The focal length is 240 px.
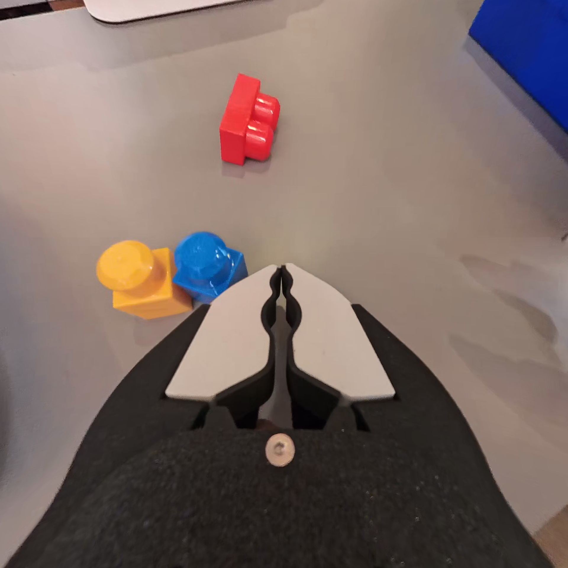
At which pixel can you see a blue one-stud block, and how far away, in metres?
(209, 270), 0.119 metres

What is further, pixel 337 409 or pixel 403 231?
pixel 403 231

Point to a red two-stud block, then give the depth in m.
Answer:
(248,120), 0.184 m

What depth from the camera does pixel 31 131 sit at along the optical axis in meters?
0.21

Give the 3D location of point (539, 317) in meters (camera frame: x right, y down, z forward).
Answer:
(0.195, 0.025, 0.182)

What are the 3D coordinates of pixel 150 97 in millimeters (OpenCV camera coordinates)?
(-128, -178, 228)

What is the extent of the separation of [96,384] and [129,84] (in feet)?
0.89

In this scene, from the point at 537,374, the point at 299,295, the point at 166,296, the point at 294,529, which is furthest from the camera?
the point at 537,374

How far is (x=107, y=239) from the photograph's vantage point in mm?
180

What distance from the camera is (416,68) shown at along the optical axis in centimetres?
26.5

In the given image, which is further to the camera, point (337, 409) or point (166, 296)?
point (166, 296)

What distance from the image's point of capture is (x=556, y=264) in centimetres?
19.7

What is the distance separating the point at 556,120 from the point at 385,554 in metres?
0.41

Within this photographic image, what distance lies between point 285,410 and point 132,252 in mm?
127

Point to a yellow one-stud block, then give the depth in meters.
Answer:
(138, 281), 0.115 meters

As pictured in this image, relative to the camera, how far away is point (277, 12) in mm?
281

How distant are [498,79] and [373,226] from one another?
0.838 ft

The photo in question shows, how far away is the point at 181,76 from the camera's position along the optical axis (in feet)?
0.78

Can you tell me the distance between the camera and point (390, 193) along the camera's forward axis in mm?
210

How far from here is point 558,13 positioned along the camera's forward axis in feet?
0.72
